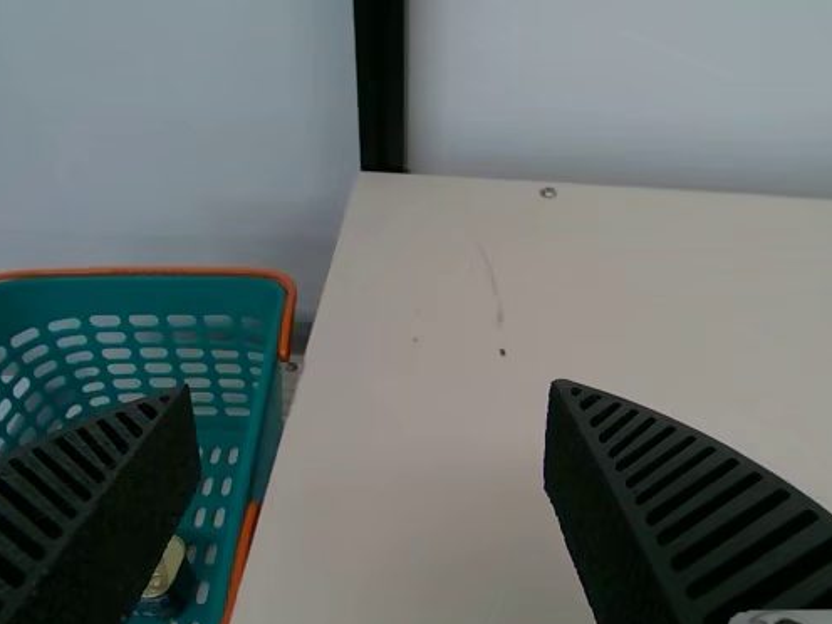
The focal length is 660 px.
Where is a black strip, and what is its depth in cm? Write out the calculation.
Pixel: (386, 141)
Opposite edges: (358, 86), (405, 86)
Span in pixels = 405 - 358 = 47 px
Real span ≈ 3.9 cm
Distance from the camera = focal length * real span / span in pixels = 660 * 3.9 / 47 = 54.8 cm
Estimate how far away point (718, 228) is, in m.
0.54
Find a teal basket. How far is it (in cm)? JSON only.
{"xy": [36, 353], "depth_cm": 57.3}
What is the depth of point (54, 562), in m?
0.09
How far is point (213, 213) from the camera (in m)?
0.69
